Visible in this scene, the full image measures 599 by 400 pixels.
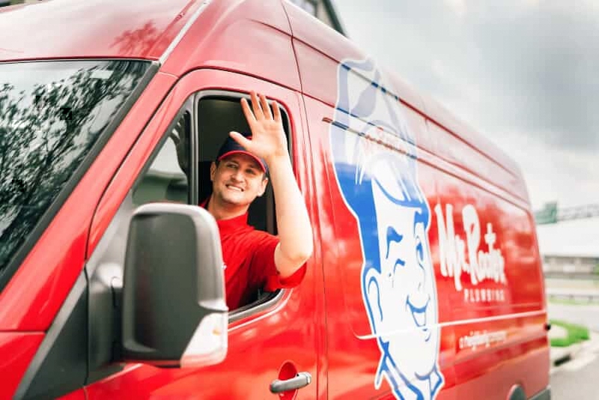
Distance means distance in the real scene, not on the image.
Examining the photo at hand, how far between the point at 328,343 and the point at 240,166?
0.69m

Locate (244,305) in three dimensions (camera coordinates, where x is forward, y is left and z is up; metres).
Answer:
(2.41, 0.17, -0.33)

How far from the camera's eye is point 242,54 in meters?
2.44

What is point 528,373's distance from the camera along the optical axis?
5.60m

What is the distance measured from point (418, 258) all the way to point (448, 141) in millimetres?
1160

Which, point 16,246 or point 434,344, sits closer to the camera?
point 16,246

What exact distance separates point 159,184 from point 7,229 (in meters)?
0.54

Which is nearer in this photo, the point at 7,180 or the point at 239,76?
the point at 7,180

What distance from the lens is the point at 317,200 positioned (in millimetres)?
2725

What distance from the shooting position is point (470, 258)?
445cm

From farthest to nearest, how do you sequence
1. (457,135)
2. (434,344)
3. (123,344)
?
(457,135) → (434,344) → (123,344)

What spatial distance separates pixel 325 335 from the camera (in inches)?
103

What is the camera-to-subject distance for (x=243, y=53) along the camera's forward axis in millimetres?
2449

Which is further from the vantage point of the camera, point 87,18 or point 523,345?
point 523,345

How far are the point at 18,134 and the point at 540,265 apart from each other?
17.9 feet

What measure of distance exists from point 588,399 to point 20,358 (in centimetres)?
861

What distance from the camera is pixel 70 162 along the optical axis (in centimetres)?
177

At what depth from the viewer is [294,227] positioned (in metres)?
2.24

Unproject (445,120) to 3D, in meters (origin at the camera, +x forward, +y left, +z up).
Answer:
(4.56, -0.88, 0.48)

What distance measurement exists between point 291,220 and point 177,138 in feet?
1.34

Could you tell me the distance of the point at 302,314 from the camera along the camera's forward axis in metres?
2.49

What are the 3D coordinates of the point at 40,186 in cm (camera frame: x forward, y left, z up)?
(174, 59, 3)

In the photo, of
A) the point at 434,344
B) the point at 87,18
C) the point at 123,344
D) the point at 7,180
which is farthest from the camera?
the point at 434,344
